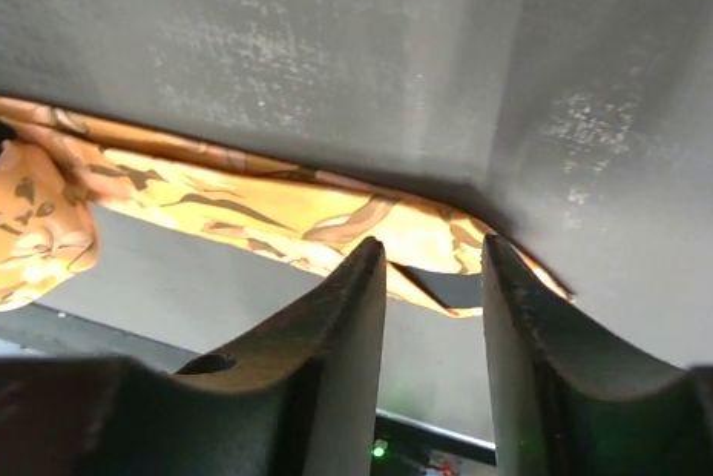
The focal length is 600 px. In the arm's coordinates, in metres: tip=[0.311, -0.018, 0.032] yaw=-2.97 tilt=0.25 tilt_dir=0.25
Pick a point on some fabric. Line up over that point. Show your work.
Fabric: at (28, 234)
Going straight down, the gripper lands at: (453, 181)
Error right in the picture ≈ -0.128 m
Error up in the picture ≈ -0.032 m
Picture right, in the arm's axes = (cos(yaw), sin(yaw)) = (cos(-2.97), sin(-2.97)) = (-0.985, -0.171)
Picture up, in the arm's axes = (-sin(yaw), cos(yaw)) = (0.171, -0.985)
Move = error right · picture right + error up · picture up = -0.128 · (-0.985, -0.171) + (-0.032) · (0.171, -0.985) = (0.121, 0.053) m
New position = tip + move = (0.311, -0.018) + (0.121, 0.053) = (0.432, 0.035) m
Length of the move = √(0.121² + 0.053²) = 0.132 m
Lined up before the move (within 0.02 m)? 0.132 ≥ 0.02, so no
